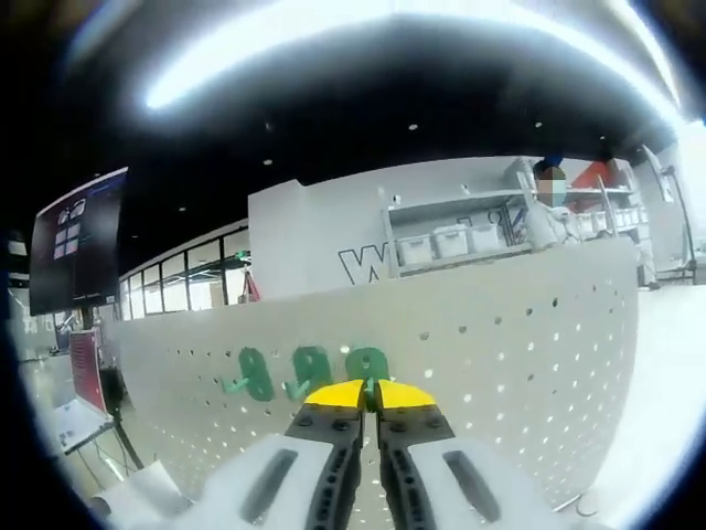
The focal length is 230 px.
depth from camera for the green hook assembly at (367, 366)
The depth is 14.8 centimetres.
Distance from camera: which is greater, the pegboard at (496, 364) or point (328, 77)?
I think point (328, 77).
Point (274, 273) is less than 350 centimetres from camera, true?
Yes
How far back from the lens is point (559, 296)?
Its depth is about 12.8 centimetres.
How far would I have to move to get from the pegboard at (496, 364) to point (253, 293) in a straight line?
It comes to 279.2 centimetres.
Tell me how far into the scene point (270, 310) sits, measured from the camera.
Roughly 15.5 centimetres from the viewpoint.
